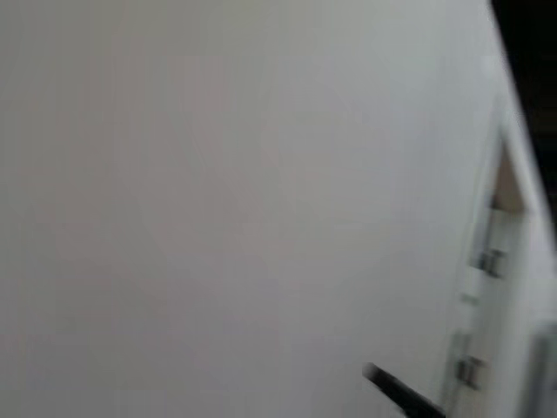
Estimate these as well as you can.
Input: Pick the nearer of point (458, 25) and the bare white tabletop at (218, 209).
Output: the bare white tabletop at (218, 209)
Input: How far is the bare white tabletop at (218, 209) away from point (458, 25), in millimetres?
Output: about 847mm
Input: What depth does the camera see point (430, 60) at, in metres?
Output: about 1.069m
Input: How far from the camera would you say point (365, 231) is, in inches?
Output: about 35.8in
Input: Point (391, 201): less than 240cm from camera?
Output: yes
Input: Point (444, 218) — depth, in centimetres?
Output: about 122.1cm
